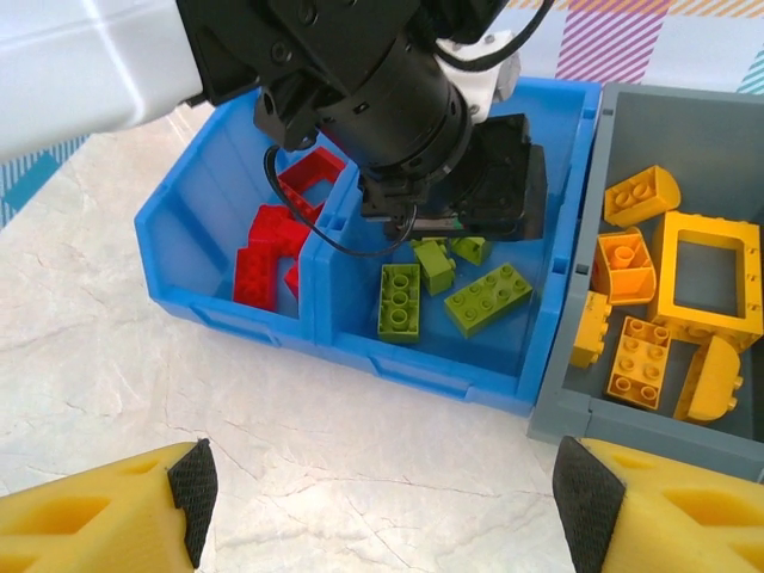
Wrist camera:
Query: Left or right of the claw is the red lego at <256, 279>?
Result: Left.
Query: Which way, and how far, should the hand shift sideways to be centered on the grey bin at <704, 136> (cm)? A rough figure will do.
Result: 24 centimetres to the right.
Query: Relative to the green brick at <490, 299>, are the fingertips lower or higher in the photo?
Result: Lower.
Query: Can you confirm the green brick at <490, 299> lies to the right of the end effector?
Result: Yes.
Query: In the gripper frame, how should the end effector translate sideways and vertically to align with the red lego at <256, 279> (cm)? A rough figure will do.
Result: 11 centimetres to the left, 10 centimetres down.
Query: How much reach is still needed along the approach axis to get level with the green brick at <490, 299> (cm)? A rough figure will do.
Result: Roughly 26 centimetres.
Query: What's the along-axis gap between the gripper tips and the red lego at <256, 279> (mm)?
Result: Roughly 304 millimetres.
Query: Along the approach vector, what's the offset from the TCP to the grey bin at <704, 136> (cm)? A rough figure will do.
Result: Roughly 29 centimetres.
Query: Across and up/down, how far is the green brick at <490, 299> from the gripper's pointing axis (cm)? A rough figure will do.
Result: 9 centimetres to the right, 10 centimetres down.
